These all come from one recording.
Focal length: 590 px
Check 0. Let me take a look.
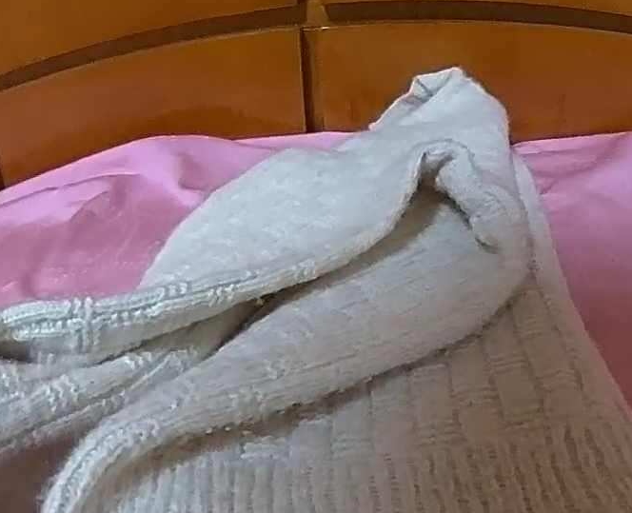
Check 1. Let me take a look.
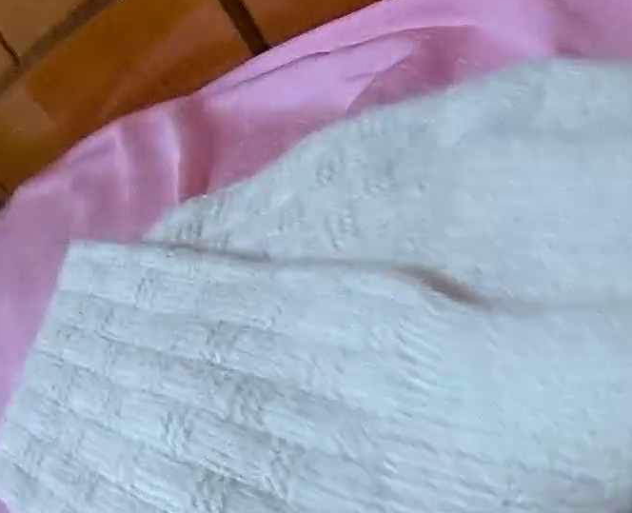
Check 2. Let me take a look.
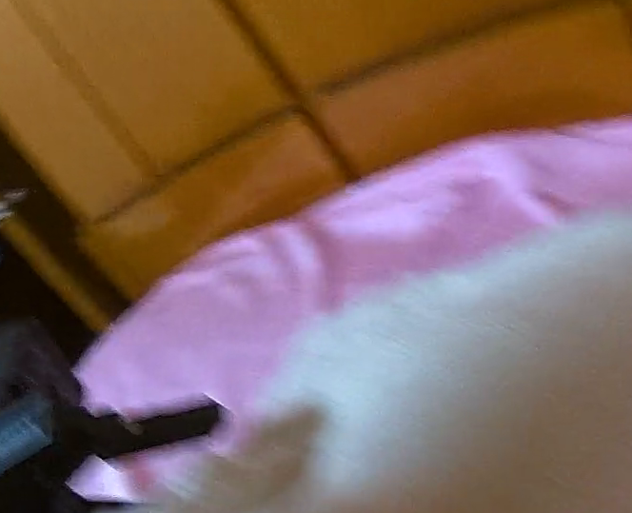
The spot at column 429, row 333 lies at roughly 13.8 inches from the camera.
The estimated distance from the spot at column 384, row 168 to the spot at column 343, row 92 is 4.2 inches.
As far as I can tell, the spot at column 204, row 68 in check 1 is 21.3 inches from the camera.
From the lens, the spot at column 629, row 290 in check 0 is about 13.5 inches away.
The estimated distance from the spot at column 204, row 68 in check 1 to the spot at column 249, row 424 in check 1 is 18.2 inches.
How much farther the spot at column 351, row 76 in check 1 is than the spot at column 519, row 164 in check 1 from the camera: 6.2 inches.
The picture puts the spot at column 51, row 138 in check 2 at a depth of 41.4 inches.
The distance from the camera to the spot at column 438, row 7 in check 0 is 22.0 inches.
